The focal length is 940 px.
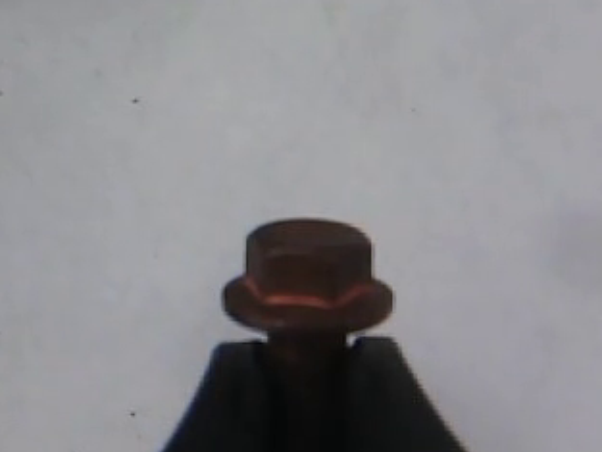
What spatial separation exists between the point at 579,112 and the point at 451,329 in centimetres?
8.4

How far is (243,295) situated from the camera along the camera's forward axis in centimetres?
10.6

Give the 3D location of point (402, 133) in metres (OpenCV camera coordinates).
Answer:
(0.035, -0.032, 0.322)

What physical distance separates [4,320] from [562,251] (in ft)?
0.630

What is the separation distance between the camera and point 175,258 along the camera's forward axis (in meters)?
0.330

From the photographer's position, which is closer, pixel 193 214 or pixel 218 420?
pixel 218 420

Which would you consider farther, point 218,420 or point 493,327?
point 493,327

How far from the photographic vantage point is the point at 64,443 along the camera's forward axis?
330 mm

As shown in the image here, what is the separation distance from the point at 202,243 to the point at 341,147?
0.191 ft

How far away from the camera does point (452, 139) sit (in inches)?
12.55

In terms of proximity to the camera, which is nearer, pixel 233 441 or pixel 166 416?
pixel 233 441

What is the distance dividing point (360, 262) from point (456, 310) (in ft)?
0.710

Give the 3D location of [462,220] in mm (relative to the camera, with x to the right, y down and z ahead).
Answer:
(54, -2, 316)

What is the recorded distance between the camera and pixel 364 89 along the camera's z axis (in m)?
0.325

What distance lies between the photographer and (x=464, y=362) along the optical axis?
312 millimetres

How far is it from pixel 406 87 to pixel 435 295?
0.071 metres

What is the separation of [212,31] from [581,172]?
0.137 m

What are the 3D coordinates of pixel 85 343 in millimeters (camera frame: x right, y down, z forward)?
(-74, 40, 332)

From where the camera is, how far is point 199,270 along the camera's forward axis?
328 mm

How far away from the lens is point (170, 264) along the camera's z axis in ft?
1.082

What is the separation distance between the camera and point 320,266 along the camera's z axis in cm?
10.1
